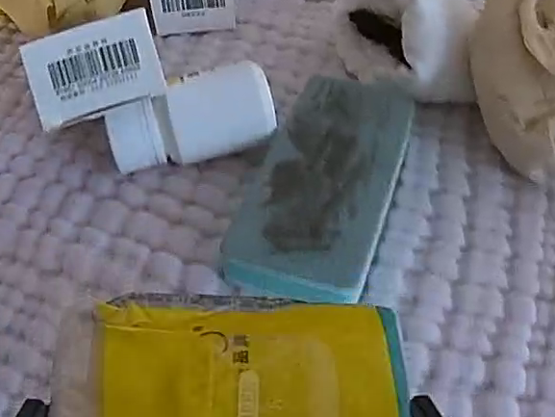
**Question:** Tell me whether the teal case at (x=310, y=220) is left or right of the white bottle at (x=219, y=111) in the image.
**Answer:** right

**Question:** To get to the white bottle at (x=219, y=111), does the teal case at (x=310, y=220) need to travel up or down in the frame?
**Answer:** up

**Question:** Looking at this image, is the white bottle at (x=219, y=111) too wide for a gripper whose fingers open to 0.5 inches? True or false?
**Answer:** True.

